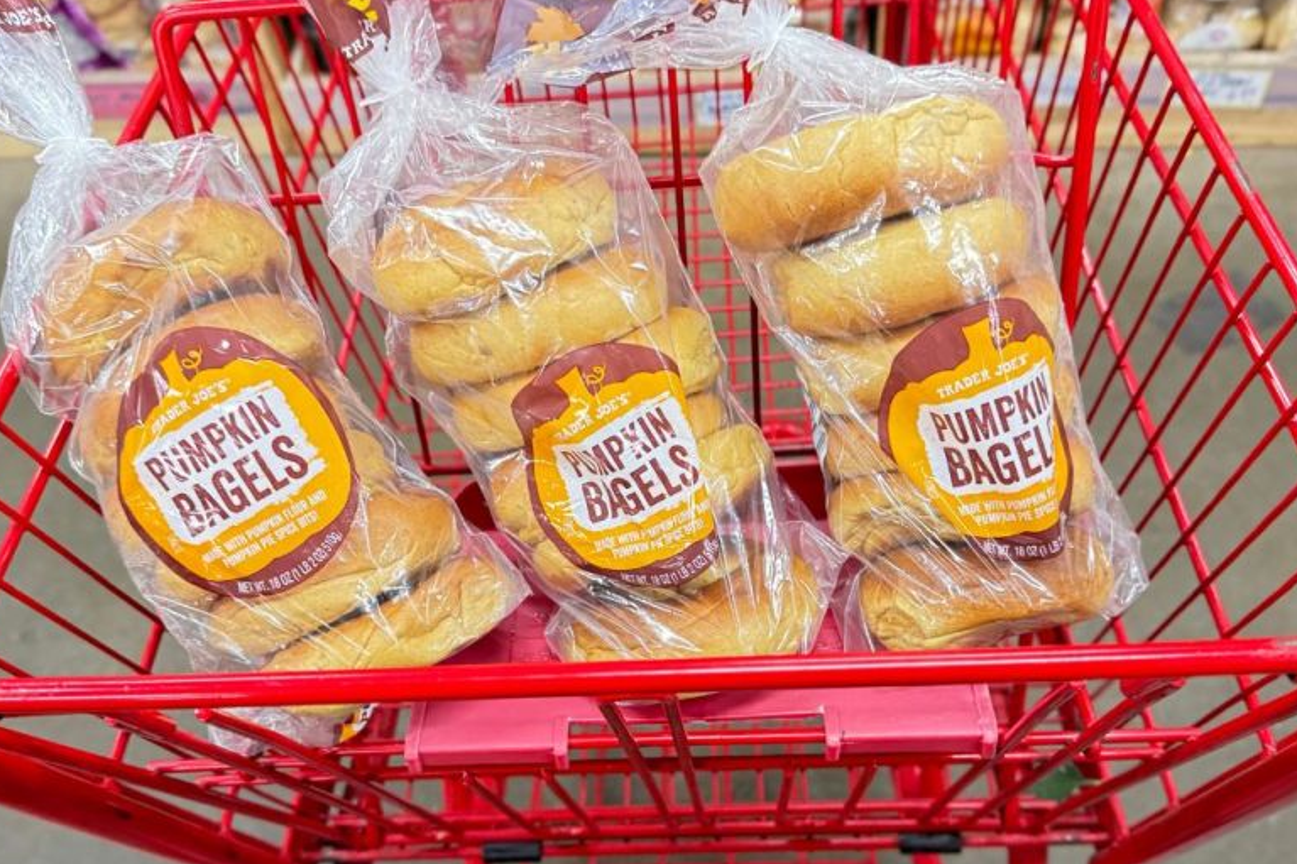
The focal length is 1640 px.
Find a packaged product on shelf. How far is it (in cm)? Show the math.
Position in the image: (924, 344)
Edge pixels: (817, 34), (1020, 633)
Apparent span = √((1020 - 817)² + (633 - 34)²) = 632 px
Actual span ≈ 21.9 cm
Distance = focal length × actual span / apparent span = 1640 × 21.9 / 632 = 56.8 cm
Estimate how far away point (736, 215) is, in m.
0.578
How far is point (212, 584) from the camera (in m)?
0.564
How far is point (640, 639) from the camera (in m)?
0.593
